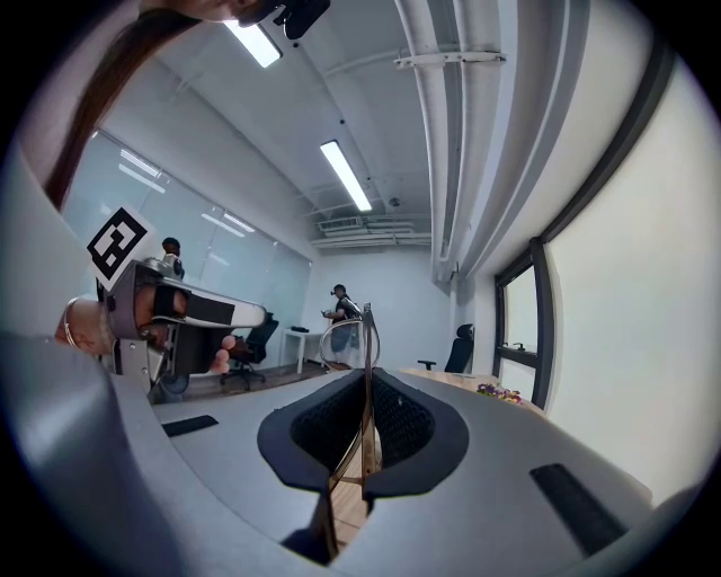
- camera range to the spot at pixel <268, 142>: 1.93 m
- the spot at pixel <510, 212> camera range: 0.89 m
- the spot at pixel <500, 264> distance from viewpoint: 1.48 m
